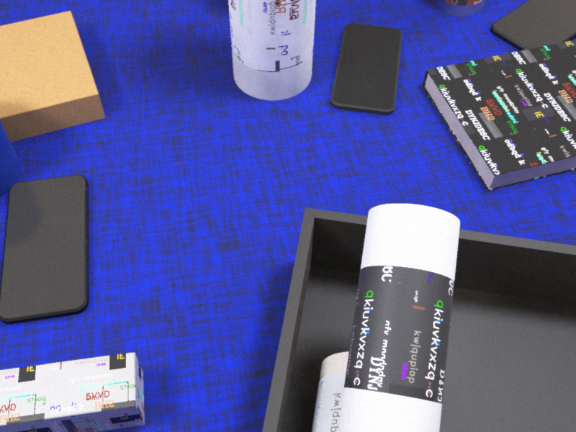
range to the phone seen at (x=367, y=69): 732 millimetres
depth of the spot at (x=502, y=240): 514 millimetres
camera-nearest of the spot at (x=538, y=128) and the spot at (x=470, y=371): the spot at (x=470, y=371)
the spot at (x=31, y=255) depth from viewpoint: 578 millimetres
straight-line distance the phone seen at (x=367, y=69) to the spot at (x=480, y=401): 385 millimetres
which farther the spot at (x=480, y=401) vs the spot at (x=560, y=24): the spot at (x=560, y=24)
